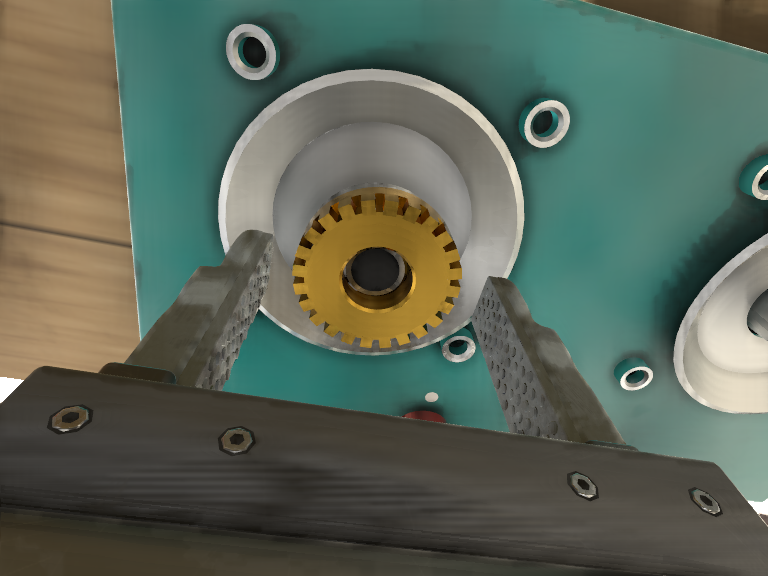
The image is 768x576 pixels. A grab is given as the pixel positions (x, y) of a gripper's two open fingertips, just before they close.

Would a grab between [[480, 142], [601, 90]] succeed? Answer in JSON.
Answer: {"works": false, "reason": "blocked"}

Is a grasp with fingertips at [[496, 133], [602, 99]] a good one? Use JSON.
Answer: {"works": false, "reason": "blocked"}

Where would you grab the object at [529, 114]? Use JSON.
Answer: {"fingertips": [[518, 71], [561, 167]]}

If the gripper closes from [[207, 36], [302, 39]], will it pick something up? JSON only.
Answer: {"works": true}

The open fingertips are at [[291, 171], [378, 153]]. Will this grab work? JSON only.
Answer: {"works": false, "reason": "misses"}

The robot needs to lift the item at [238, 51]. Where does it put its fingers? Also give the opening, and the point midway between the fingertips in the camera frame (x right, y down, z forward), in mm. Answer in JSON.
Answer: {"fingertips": [[183, 75], [330, 23]], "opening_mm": 61, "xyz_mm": [-49, -90, 161]}

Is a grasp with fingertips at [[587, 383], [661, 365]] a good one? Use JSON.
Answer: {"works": false, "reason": "blocked"}

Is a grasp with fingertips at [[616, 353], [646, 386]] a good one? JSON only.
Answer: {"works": true}

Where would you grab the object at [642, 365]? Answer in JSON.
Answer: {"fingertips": [[624, 334], [637, 403]]}

